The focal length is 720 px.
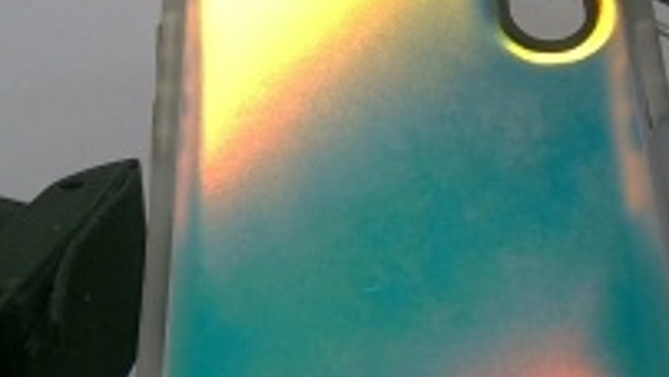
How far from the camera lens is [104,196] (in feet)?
0.282

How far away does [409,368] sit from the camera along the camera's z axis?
8.3 centimetres

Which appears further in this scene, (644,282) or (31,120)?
(31,120)

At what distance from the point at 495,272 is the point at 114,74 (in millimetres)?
250

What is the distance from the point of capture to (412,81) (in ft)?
0.314

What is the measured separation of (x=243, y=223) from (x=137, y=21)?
0.910 feet

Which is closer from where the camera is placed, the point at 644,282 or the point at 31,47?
the point at 644,282

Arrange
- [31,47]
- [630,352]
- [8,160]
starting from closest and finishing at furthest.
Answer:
[630,352] < [8,160] < [31,47]

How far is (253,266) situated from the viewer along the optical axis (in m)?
0.087

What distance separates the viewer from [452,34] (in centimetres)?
9.8

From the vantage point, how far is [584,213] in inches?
3.42

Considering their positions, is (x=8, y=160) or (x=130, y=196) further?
(x=8, y=160)

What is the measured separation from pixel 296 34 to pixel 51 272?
0.151ft

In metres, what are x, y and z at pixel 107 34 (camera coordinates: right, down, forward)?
(-0.103, -0.070, 0.327)

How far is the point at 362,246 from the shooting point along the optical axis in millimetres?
88

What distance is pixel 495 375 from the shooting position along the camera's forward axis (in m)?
0.082

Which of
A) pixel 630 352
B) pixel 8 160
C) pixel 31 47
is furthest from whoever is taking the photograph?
pixel 31 47

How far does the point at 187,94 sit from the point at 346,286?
3.3cm

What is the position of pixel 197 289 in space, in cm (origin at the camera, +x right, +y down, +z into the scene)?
(-1.6, 1.2, 8.6)

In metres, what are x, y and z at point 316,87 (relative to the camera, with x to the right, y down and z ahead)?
(-0.002, -0.013, 0.096)

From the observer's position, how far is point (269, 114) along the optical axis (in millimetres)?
95
